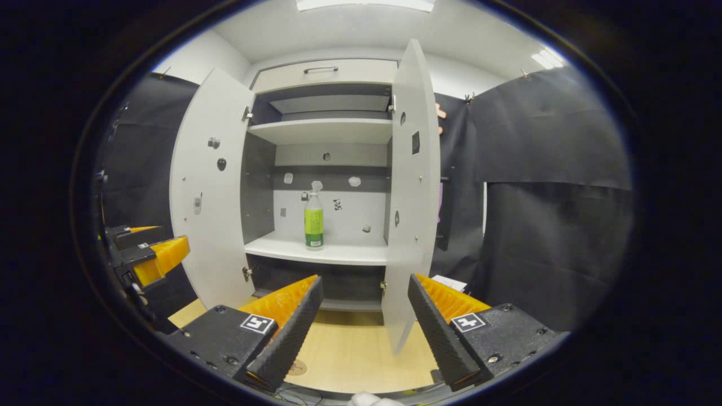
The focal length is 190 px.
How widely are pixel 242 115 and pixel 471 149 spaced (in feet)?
4.060

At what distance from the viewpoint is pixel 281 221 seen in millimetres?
769

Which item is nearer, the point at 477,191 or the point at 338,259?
the point at 338,259

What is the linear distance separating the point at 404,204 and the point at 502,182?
0.791m

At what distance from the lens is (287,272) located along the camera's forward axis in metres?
0.705

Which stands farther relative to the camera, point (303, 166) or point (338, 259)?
point (303, 166)

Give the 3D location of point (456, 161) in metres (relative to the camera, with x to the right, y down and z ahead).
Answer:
(0.592, -0.328, 0.994)

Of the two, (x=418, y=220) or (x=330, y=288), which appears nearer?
(x=418, y=220)

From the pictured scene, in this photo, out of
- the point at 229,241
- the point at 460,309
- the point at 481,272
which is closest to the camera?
the point at 460,309

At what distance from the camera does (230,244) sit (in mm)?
427

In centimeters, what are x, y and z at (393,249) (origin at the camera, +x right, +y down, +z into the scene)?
(7.8, 11.6, 42.4)

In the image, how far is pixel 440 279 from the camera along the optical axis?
75.2 cm

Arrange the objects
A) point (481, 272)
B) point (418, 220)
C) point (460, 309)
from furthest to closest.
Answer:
point (481, 272) > point (418, 220) > point (460, 309)

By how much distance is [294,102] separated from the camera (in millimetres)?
560

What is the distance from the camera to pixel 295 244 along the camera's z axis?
60.6 cm

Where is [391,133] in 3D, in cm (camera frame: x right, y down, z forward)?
(10.3, -29.4, 57.7)

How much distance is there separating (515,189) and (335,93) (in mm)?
940

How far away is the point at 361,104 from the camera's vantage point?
2.044 feet

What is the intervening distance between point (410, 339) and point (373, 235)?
529 mm

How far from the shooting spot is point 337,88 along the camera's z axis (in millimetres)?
477

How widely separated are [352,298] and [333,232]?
0.338m

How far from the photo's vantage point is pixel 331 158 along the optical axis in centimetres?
74.2

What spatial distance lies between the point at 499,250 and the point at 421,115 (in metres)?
0.943
